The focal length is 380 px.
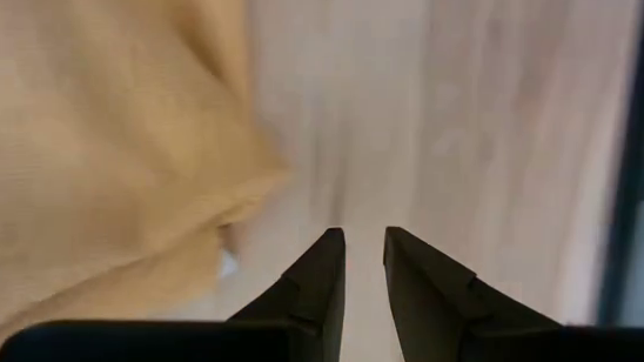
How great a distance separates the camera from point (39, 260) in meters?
0.156

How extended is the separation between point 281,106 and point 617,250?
0.178 metres

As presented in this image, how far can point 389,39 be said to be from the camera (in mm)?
160

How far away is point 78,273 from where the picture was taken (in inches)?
6.26

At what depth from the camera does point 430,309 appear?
0.224ft

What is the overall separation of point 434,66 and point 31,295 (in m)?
0.197

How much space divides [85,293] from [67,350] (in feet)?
0.506

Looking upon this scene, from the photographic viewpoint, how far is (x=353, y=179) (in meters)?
0.169

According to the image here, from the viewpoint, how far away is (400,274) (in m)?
0.086

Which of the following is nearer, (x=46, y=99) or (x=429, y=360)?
(x=429, y=360)

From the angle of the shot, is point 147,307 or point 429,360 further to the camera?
point 147,307

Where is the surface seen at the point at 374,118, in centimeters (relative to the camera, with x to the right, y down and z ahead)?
(2.3, -2.7, 16.5)

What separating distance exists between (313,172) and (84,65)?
0.099 m

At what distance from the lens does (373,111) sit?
0.165 meters

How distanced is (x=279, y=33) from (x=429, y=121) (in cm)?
7.5

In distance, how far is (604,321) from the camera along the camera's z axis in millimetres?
194

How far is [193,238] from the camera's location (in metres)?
0.166

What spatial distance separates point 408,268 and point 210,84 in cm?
11.2

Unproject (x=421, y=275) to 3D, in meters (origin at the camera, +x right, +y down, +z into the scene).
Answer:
(0.019, 0.018, 0.073)

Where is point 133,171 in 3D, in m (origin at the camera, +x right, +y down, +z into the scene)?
(-0.078, -0.004, 0.157)
